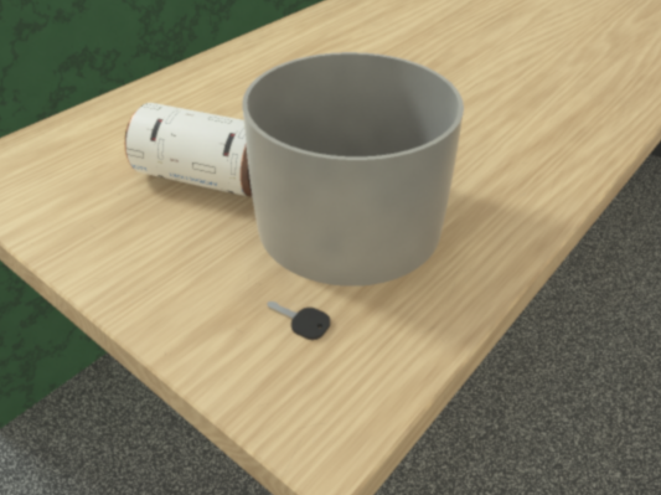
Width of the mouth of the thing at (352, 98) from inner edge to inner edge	16 centimeters
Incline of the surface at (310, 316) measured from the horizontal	0 degrees
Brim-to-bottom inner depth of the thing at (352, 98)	11 centimeters
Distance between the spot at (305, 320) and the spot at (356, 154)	20 centimeters
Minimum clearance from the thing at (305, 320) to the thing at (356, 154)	3 centimeters
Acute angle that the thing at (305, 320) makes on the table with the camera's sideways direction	31 degrees
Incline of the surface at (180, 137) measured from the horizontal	42 degrees
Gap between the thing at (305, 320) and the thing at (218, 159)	12 centimeters
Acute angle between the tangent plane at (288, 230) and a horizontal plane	88 degrees
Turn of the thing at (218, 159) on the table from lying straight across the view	20 degrees
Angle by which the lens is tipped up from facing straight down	48 degrees
